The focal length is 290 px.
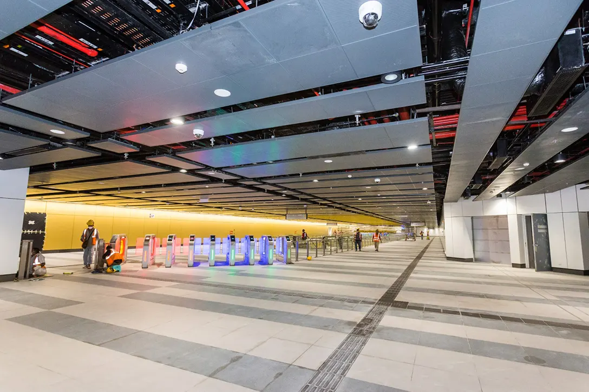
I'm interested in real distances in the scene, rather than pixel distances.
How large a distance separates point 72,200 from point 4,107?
62.6ft

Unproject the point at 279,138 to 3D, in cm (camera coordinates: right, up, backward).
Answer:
(-37, 139, -698)

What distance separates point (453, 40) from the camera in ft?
11.6

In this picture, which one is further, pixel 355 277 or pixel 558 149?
pixel 355 277

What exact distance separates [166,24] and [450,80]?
12.6 ft

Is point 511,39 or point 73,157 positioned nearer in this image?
point 511,39

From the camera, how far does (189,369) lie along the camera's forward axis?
3.21m

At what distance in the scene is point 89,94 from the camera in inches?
183

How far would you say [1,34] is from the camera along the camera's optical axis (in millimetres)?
3244

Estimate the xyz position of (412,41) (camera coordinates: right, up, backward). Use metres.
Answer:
(1.34, 1.75, -3.27)

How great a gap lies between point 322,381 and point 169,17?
4362 mm

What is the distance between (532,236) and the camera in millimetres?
13180

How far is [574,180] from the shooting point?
980 cm

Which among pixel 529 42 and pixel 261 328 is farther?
pixel 261 328

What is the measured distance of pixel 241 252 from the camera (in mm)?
21766

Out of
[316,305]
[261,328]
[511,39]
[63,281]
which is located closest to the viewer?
[511,39]

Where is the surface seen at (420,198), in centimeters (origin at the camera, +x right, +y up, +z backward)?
(795, -17, -1808)

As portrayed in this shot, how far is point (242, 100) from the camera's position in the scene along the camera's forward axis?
15.9ft

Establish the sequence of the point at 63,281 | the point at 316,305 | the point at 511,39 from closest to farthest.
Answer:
the point at 511,39 → the point at 316,305 → the point at 63,281

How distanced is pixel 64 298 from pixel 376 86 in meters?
7.80

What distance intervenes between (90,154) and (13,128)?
208cm

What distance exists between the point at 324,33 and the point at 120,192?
16585mm

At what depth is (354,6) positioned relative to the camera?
274 cm
